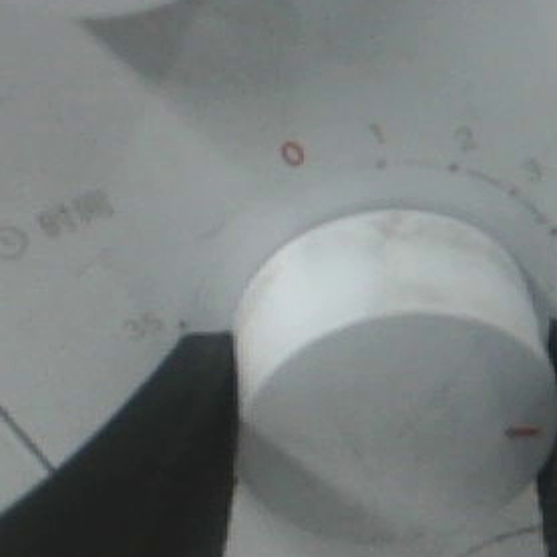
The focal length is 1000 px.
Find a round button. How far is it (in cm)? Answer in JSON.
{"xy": [397, 381], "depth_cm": 10.6}
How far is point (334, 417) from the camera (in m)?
0.108
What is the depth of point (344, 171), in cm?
11.3
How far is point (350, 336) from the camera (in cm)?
10.3
